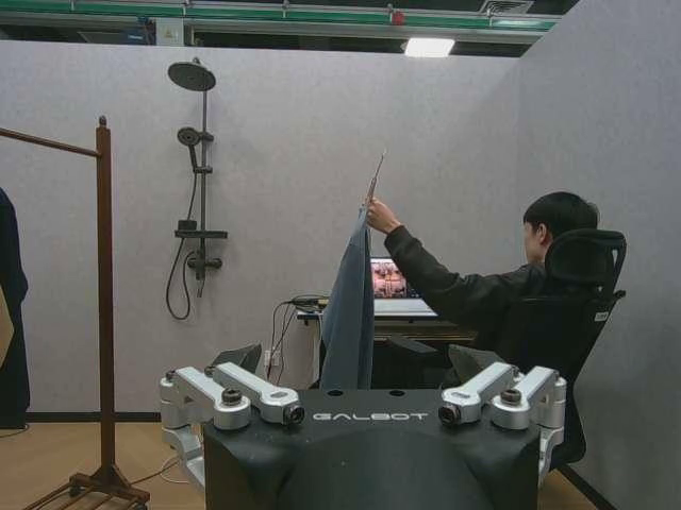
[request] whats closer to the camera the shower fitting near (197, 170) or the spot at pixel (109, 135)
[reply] spot at pixel (109, 135)
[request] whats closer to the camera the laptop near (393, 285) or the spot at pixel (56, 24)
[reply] laptop near (393, 285)
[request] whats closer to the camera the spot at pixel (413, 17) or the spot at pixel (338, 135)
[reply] spot at pixel (338, 135)
